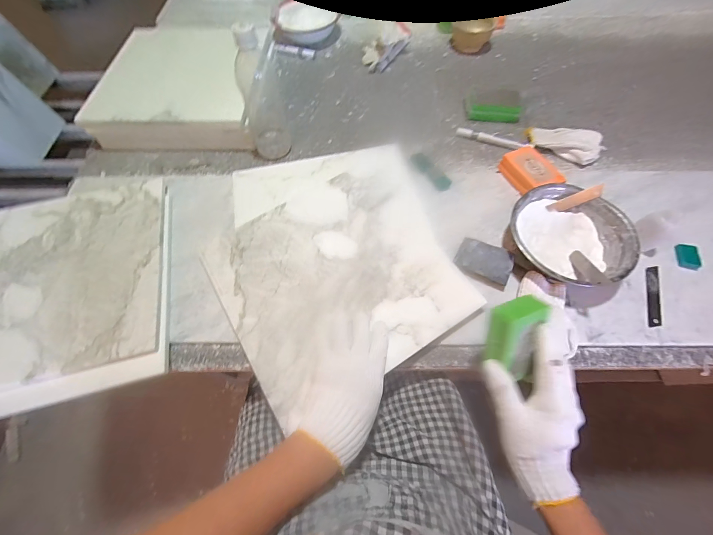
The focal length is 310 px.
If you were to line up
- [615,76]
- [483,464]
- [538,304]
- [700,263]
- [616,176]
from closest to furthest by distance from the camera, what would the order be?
[538,304] → [483,464] → [700,263] → [616,176] → [615,76]

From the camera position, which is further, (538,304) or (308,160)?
(308,160)

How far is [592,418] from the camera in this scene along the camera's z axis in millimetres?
1012

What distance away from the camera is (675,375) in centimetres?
95.4

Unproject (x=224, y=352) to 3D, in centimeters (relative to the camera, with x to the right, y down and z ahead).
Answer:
(-18.0, 11.5, 42.6)

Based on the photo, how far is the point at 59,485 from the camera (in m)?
1.014

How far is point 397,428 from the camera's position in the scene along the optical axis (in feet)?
1.376

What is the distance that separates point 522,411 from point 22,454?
1500 mm

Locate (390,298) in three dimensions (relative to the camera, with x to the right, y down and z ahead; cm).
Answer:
(4.6, 4.2, 42.4)

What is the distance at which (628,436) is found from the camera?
39.04 inches

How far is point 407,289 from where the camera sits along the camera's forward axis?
0.429 meters

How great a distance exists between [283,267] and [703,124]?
854mm

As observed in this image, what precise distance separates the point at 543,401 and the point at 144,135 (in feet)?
2.370

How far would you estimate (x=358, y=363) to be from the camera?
36.4 cm

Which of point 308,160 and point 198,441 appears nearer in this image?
point 308,160

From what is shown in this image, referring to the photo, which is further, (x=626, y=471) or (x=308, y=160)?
(x=626, y=471)

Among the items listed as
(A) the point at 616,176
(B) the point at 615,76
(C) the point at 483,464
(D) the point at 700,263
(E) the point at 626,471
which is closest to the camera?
(C) the point at 483,464

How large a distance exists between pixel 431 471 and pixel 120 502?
1.200 meters

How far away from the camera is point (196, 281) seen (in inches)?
18.12

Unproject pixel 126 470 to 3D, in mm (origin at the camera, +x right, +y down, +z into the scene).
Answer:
(-773, 681, 1049)

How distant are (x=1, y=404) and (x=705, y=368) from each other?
2.958 feet

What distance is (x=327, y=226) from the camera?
1.567ft

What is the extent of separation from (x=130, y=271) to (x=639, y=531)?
58.22 inches
